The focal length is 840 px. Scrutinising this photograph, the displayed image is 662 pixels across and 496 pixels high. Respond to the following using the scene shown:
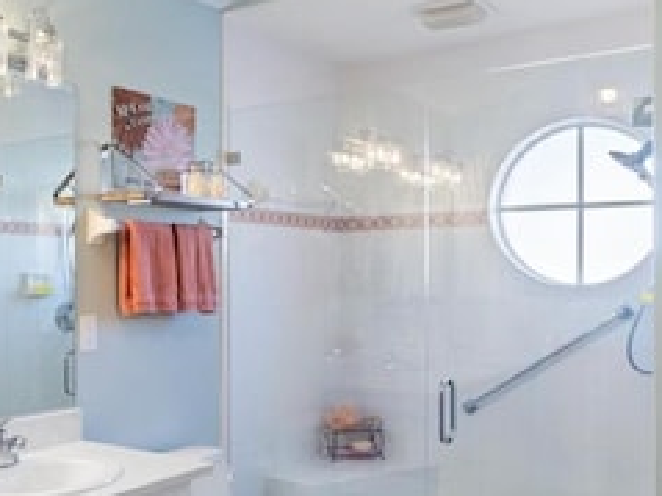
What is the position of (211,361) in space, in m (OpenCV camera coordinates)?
(-0.50, 0.47, 3.39)

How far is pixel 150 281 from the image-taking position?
117 inches

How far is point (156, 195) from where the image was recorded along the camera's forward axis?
2.91 metres

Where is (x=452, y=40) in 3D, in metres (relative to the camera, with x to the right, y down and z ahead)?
(0.51, -0.91, 3.90)

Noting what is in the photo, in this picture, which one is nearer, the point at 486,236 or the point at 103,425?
the point at 103,425

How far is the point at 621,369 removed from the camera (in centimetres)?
344

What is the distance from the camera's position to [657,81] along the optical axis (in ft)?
8.68

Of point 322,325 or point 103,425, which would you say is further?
point 322,325

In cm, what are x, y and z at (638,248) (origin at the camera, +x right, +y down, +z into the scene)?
(117, 1, 348)

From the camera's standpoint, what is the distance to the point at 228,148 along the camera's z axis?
3.51 meters

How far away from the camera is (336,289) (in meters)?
3.89

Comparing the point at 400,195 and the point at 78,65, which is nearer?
the point at 78,65

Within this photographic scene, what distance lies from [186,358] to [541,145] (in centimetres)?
168

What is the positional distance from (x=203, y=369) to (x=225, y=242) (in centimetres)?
54

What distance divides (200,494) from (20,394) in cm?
77

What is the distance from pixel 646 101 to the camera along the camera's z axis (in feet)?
10.1

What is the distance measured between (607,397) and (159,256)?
184cm

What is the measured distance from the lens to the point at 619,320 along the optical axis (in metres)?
3.46

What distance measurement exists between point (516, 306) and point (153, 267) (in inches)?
59.9

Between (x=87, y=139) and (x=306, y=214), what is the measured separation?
1284 mm

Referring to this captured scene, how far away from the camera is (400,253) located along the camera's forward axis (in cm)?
373
